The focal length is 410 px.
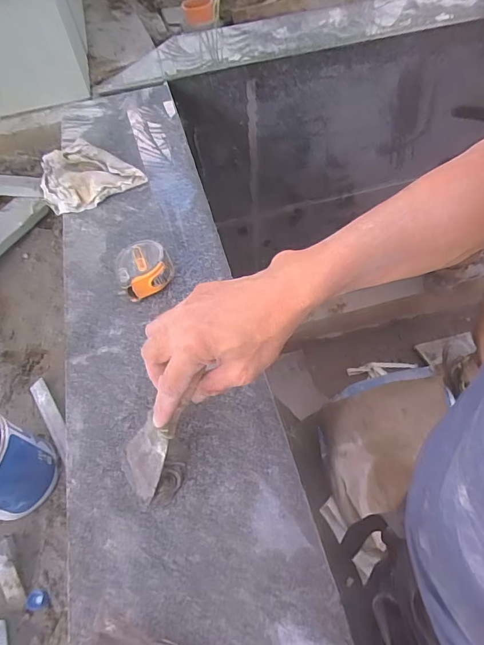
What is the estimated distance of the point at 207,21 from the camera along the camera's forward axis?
1.136m

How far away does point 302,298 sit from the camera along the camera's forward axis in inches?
12.13

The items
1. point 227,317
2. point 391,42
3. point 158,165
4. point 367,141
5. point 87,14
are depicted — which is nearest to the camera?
point 227,317

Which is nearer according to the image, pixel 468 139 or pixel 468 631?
pixel 468 631

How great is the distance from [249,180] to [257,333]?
940 millimetres

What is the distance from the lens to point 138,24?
1.181 metres

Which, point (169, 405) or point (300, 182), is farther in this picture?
point (300, 182)

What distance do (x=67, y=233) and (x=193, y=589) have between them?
506 mm

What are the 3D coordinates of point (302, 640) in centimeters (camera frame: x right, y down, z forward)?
(4.8, 25.2, 32.2)

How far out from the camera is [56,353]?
643mm

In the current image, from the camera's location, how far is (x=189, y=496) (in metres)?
0.389

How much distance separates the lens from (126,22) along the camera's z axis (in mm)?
1182

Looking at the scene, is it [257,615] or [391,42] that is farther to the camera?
[391,42]

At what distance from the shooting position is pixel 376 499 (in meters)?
1.289

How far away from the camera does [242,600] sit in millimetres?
340

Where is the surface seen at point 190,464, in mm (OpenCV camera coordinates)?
(-52, 142, 406)

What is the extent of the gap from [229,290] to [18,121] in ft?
2.802

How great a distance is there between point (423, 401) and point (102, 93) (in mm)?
1304

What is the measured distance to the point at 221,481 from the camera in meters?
0.395

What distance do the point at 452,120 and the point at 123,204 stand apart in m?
1.013

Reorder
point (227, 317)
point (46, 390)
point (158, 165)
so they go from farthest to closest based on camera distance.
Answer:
point (158, 165)
point (46, 390)
point (227, 317)

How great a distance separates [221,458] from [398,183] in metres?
1.163

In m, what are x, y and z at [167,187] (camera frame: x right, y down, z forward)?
(-0.121, -0.220, 0.663)
